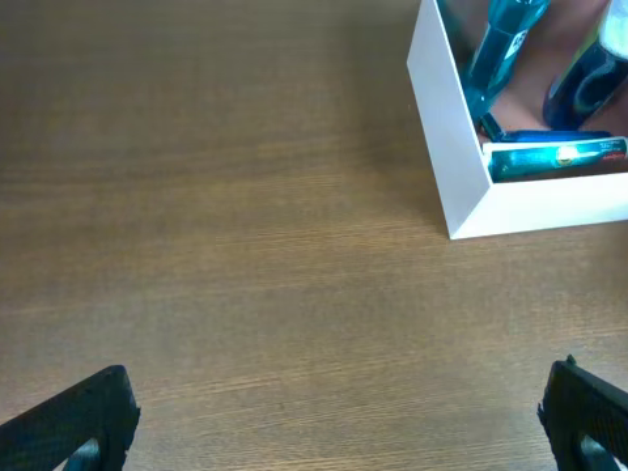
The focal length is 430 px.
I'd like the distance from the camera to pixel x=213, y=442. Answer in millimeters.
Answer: Roughly 293 mm
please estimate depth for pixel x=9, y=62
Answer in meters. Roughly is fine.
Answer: Roughly 0.43 m
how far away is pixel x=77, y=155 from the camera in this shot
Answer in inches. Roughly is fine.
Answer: Roughly 15 in
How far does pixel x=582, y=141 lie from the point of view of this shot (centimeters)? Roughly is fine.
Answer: Roughly 34 cm
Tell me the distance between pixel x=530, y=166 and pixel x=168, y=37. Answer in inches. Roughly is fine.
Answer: Roughly 14 in
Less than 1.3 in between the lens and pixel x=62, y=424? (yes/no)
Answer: No
